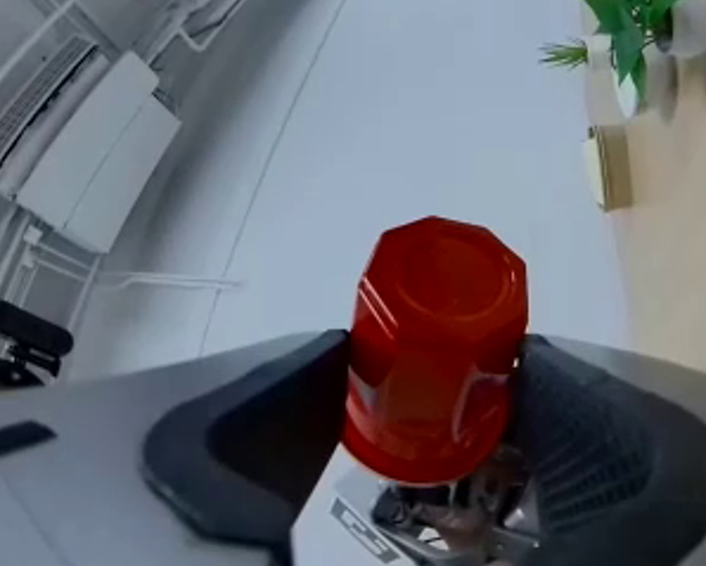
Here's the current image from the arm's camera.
- Find the depth of the point at 283,297.
A. 1102.3 cm
B. 270.0 cm
C. 545.6 cm
D. 133.7 cm
- D
- Find the depth of the point at 621,273.
A. 69.3 cm
B. 46.0 cm
- A
- Find the depth of the point at 368,84.
A. 337.1 cm
B. 740.5 cm
C. 153.5 cm
- C
